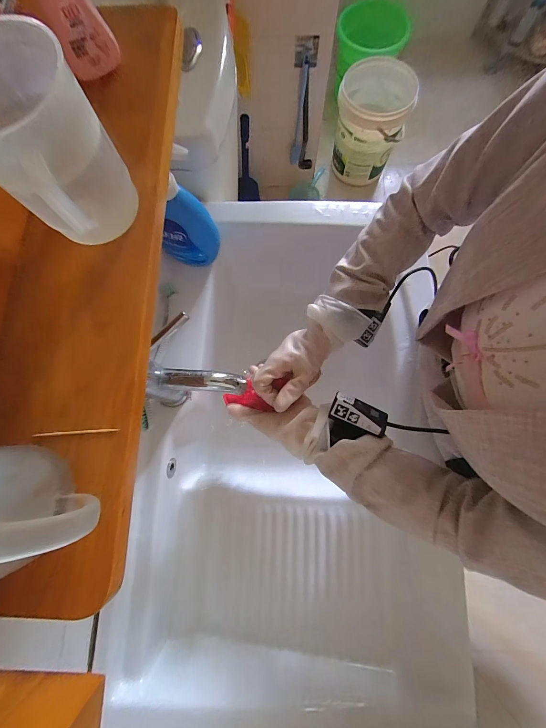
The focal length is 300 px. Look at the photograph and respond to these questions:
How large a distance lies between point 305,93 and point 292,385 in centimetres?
128.2

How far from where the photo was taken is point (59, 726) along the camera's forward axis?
0.158 meters

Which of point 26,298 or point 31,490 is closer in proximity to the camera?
point 31,490

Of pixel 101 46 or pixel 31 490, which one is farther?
pixel 101 46

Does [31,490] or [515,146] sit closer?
[31,490]

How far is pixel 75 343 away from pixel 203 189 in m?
0.470

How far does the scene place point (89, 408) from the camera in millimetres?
223

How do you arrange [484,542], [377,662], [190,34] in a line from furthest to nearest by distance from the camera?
[190,34]
[377,662]
[484,542]

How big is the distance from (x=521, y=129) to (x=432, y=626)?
61.6 cm

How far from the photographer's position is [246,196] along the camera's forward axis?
1.555 m

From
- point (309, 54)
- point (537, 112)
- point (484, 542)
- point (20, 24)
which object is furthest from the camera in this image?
point (309, 54)

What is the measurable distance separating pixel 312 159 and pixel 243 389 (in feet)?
4.702

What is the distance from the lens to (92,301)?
0.245 metres

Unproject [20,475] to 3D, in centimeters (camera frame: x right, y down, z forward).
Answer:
(-14.9, 6.6, 17.5)

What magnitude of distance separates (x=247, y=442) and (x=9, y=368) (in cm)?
47.6

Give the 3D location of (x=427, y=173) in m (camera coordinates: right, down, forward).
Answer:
(0.169, -0.209, 0.327)

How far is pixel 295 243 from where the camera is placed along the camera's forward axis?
23.11 inches

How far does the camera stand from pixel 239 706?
39.5cm

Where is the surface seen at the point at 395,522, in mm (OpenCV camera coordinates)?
(137, 178, 335)

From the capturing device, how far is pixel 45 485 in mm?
189

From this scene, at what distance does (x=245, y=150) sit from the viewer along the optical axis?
1301 mm

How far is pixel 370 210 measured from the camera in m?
0.557

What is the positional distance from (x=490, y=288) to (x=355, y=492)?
263mm
